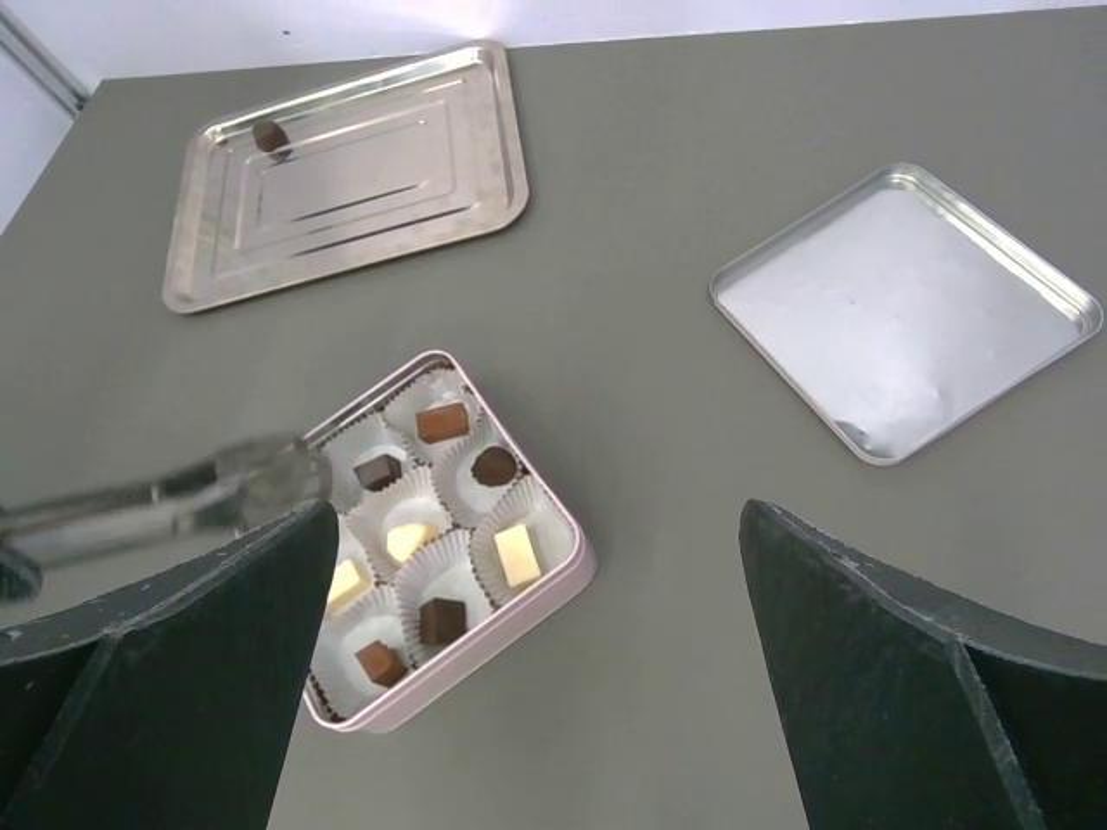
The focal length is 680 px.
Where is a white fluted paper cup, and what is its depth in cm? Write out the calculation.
Location: (440, 571)
Edges: (399, 609), (480, 584)
Span in the image = √((480 - 399)² + (609 - 584)²) = 85 px
Real span ≈ 5.2 cm
Depth = focal length · real span / span in the image = 680 · 5.2 / 85 = 41.6 cm
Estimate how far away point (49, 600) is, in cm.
50.7
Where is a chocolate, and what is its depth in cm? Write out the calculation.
Location: (443, 623)
Edges: (421, 621), (466, 621)
Span in the image = 466 - 421 = 45 px
Real span ≈ 2.8 cm
Depth = focal length · real span / span in the image = 680 · 2.8 / 45 = 42.3 cm
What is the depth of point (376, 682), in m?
0.393
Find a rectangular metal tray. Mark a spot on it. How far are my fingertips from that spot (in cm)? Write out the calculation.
Where the fingertips would meet: pixel (536, 513), depth ≈ 14.9 cm
Rectangular metal tray: pixel (896, 306), depth ≈ 46.5 cm
Forward = object depth - fingertip depth = 46.5 - 14.9 = 31.6 cm
Right of the fingertips ≈ 24.1 cm
Down from the fingertips ≈ -9.9 cm
Distance = √(forward² + right² + down²) = √(31.6² + 24.1² + (-9.9)²) = 41.0 cm
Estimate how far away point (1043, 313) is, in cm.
44.1
